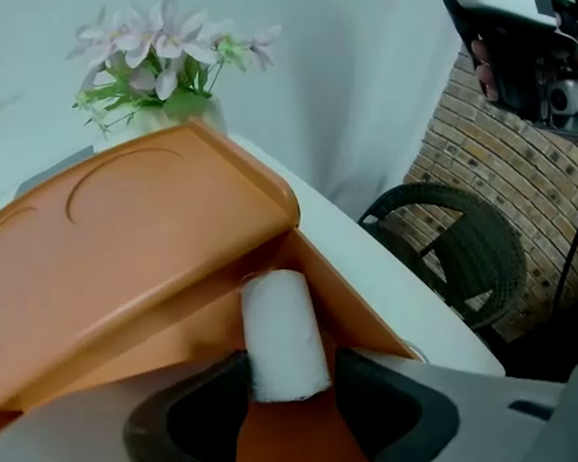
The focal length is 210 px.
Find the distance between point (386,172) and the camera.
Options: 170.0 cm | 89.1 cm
89.1 cm
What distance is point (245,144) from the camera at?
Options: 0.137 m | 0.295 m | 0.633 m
0.295 m
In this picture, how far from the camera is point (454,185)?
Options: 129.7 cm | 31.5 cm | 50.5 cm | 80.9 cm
80.9 cm
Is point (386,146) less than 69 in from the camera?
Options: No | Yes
Yes
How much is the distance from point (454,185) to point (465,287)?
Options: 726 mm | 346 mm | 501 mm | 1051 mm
501 mm
